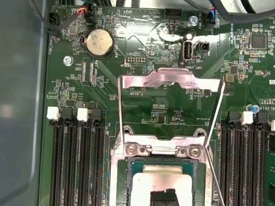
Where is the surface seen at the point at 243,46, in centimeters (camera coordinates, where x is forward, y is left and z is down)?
(18.9, -8.3, -4.4)

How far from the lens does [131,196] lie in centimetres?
17.9

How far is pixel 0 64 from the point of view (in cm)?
13.8

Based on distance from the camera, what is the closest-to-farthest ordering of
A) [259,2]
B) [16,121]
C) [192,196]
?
1. [16,121]
2. [192,196]
3. [259,2]

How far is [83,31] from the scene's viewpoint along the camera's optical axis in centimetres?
19.3

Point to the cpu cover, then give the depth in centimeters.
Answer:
(170,78), 13.9 centimeters

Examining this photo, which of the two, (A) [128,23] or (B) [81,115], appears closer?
(B) [81,115]

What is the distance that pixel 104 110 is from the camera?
19.0 cm

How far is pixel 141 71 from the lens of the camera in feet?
0.624

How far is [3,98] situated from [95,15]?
0.306 ft

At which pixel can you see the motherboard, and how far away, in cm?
(139, 40), 19.1 cm

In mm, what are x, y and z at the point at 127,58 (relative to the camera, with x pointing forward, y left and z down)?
(191, 8, -34)

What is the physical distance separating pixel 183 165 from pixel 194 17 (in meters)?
0.112

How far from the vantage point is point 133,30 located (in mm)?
192

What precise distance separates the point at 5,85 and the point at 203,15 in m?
0.146

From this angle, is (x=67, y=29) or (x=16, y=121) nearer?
(x=16, y=121)

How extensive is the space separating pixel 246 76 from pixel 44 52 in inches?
6.12

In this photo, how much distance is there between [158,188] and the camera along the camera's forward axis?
17.7cm

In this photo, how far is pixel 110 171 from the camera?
0.186 m
